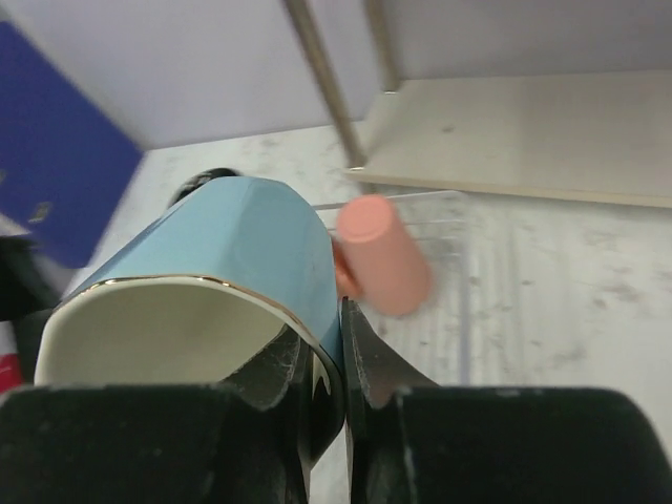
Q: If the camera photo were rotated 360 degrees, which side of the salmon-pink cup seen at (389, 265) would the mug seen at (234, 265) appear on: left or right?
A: left
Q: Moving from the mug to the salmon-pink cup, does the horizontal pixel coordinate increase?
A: yes
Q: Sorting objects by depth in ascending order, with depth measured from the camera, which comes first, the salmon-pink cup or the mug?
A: the mug
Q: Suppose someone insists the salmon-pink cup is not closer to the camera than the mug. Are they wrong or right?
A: right
